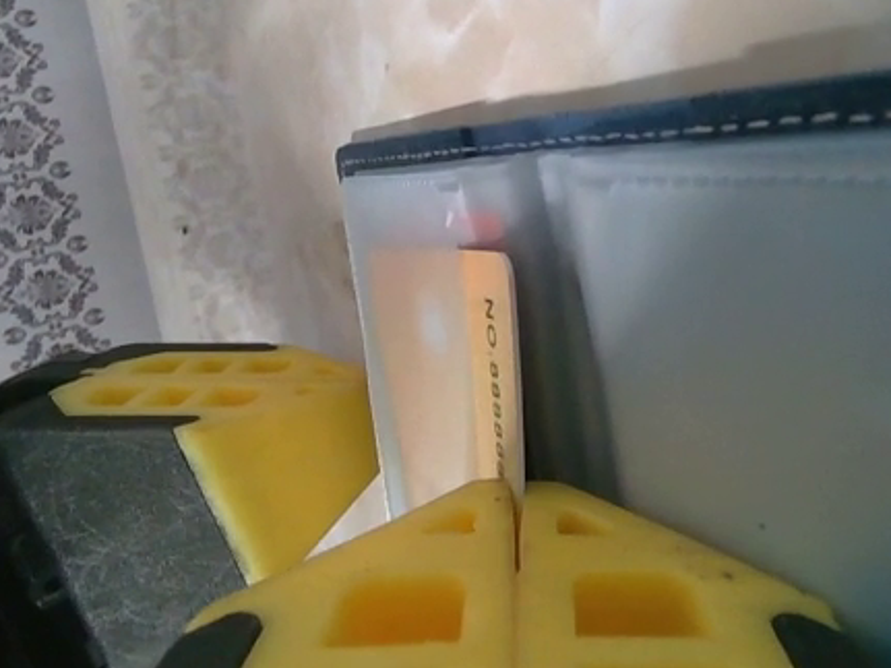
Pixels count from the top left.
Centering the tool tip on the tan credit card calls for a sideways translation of 0.011 metres left.
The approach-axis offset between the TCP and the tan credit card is 0.030 metres.
